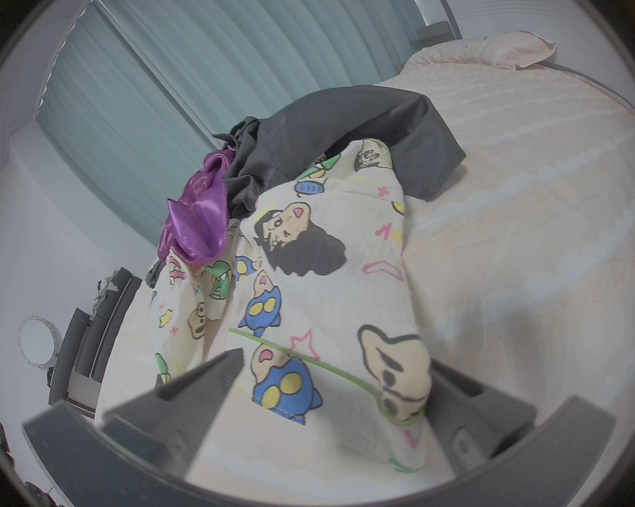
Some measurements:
1. Find the distance between the spot at x=377, y=314 and the camera. I need it in cm.
6.8 centimeters
2. Is the spot at x=218, y=185 more distant from the camera than 8 centimeters?
yes
3. the spot at x=159, y=215 further than 90 centimeters from cam
yes
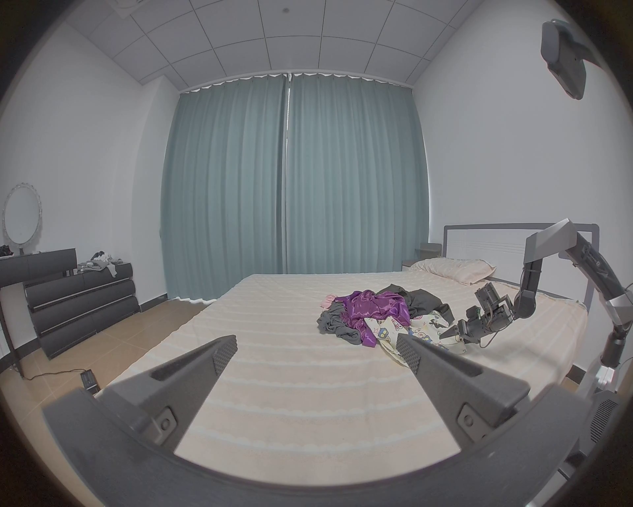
4. Find the distance between the spot at x=189, y=128 and the camera. I need it in cm.
155.5 centimeters
5. Is the spot at x=251, y=284 more distant from the camera than 59 centimeters?
yes
6. the spot at x=282, y=254 further than 300 centimeters from cam
no
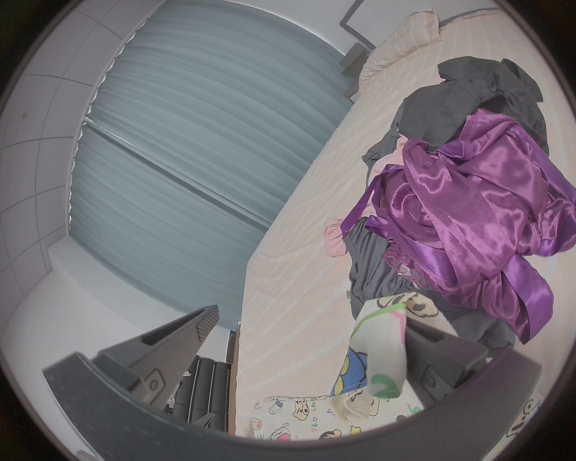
7. Find the distance between the spot at x=146, y=260 and the camera. I need it in cm.
130.8 centimeters
8. Is the spot at x=395, y=136 more distant from the camera than 12 centimeters?
yes
9. the spot at x=154, y=182 further than 60 centimeters from cam
yes
